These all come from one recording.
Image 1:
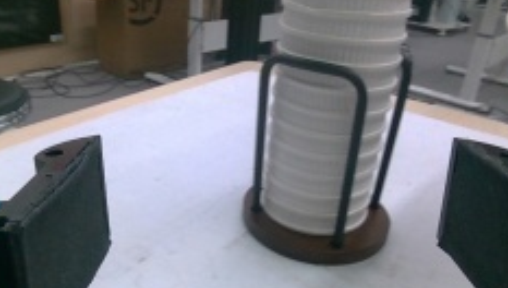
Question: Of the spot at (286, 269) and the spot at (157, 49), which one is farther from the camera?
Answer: The spot at (157, 49).

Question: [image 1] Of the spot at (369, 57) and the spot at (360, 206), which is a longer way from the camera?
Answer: The spot at (360, 206).

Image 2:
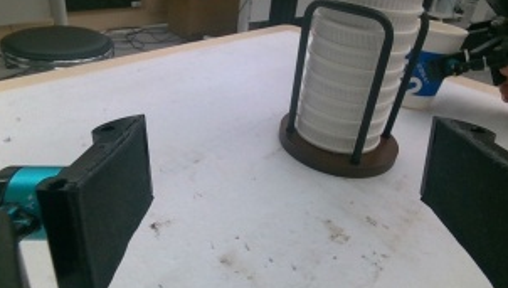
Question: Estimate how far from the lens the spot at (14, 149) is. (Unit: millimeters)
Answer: 279 mm.

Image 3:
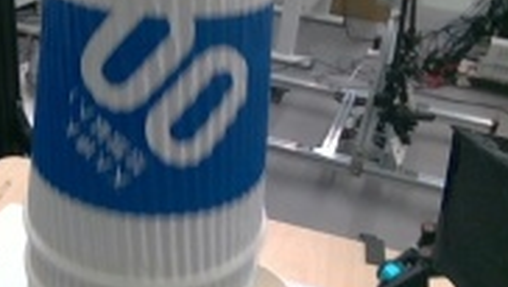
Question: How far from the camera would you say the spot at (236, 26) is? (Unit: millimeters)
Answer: 151 mm.

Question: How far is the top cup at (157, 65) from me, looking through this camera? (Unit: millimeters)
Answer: 145 mm.

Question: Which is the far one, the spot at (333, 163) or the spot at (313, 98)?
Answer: The spot at (313, 98).

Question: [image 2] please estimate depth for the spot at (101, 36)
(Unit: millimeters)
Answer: 1192 mm.

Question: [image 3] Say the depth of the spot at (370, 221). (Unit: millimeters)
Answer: 1827 mm.

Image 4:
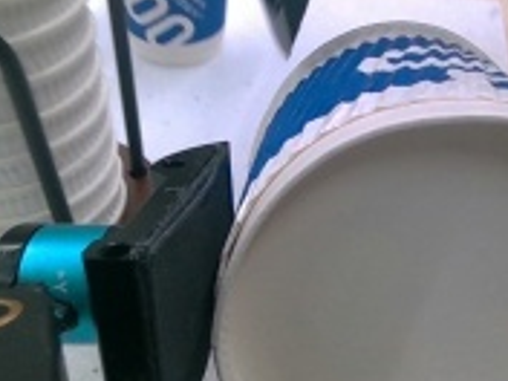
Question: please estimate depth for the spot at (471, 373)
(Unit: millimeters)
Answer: 76 mm.

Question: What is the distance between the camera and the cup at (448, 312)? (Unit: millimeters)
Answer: 75 mm.

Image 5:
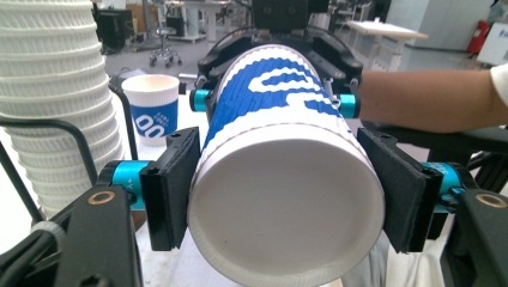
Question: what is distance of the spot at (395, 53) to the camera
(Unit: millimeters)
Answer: 2926 mm.

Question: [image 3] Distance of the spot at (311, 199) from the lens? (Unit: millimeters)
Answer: 1893 mm.

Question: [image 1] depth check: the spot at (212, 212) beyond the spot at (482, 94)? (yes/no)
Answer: No.

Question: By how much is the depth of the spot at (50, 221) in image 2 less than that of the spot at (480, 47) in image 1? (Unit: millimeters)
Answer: 2573 mm.

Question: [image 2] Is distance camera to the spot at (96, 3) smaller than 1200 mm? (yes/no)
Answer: No.

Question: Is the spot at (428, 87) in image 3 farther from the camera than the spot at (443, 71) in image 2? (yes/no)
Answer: Yes.

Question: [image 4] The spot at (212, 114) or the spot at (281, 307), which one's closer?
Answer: The spot at (281, 307).

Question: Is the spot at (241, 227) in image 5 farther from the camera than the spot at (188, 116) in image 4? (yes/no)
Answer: No.

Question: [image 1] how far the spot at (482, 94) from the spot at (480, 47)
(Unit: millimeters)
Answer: 455 mm.

